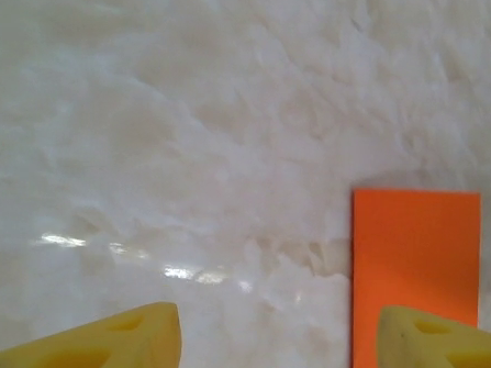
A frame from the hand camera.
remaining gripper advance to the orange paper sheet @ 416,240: 6.3 inches
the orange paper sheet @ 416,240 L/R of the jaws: right
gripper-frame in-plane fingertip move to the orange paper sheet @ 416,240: 3.5 inches to the right and 3.6 inches down
